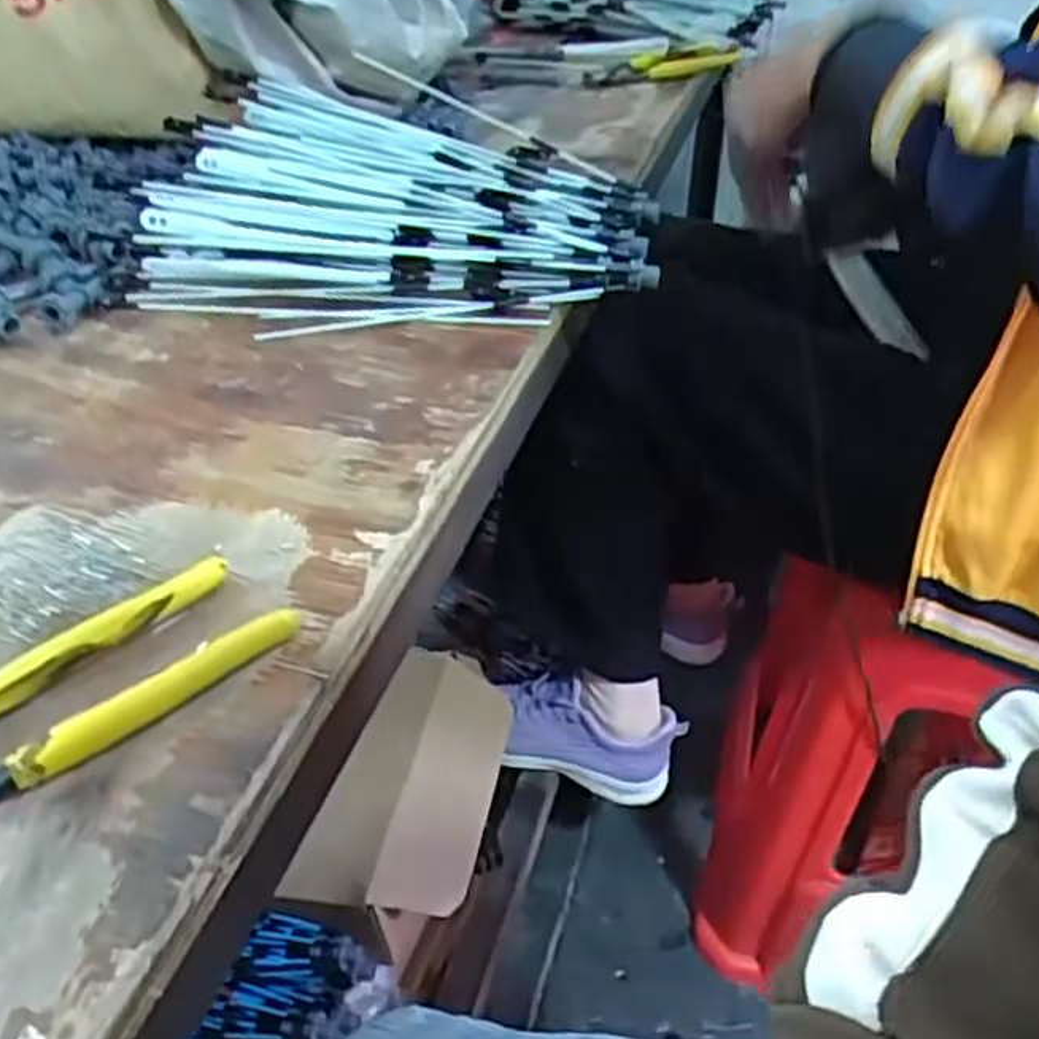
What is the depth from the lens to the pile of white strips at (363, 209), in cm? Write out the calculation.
Edge pixels: (149, 182), (613, 292)
Physical size across the view ≈ 31.9 cm
Size in the image = √((613 - 149)² + (292 - 182)²) = 477 px
Focal length ≈ 990 px
Depth = focal length × physical size / size in the image = 990 × 31.9 / 477 = 66.2 cm
